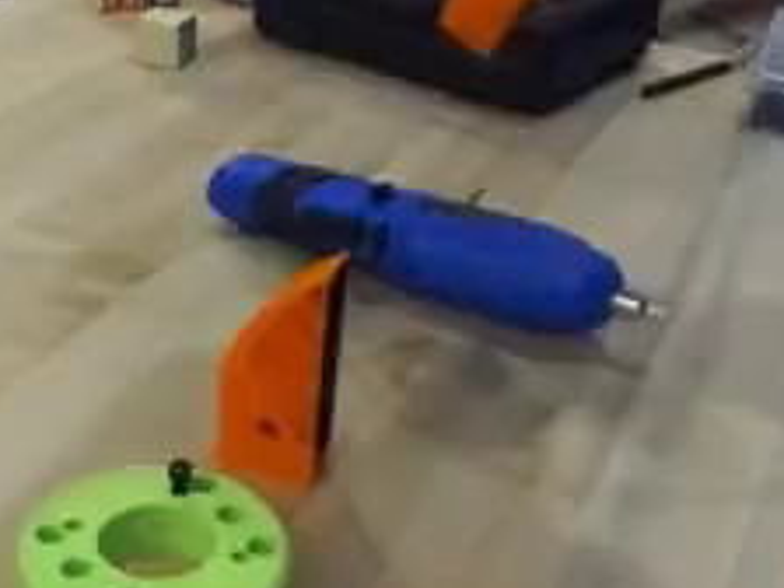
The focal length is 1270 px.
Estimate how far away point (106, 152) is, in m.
0.722
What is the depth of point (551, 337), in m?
0.575
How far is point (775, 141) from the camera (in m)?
0.780
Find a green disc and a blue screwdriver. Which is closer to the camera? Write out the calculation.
Green disc: pixel (155, 565), depth ≈ 43.0 cm
Blue screwdriver: pixel (498, 264), depth ≈ 55.5 cm
Depths: 43.0 < 55.5
Closer to the camera: green disc
